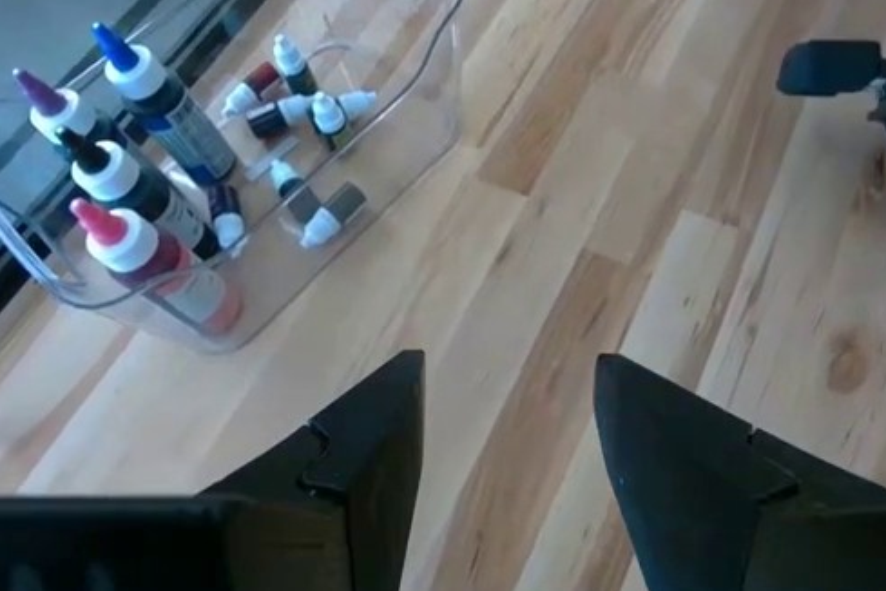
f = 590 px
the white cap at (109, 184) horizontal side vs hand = left
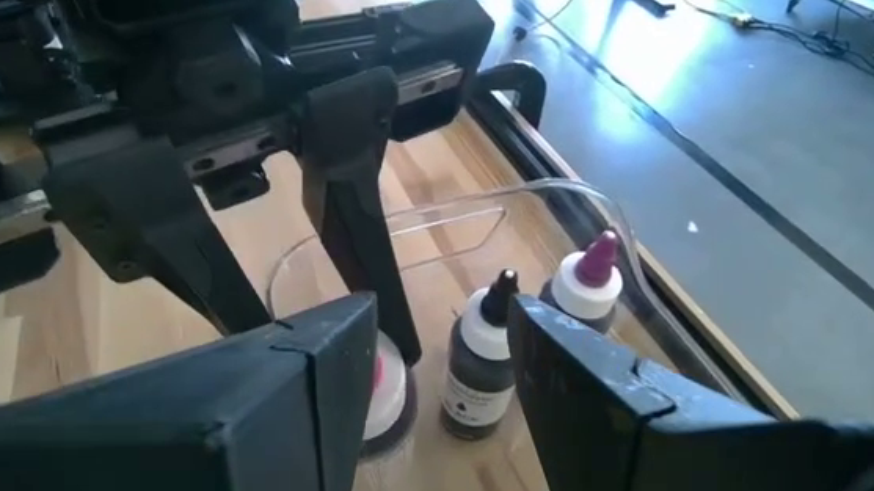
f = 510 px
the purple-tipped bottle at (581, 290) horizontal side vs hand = right
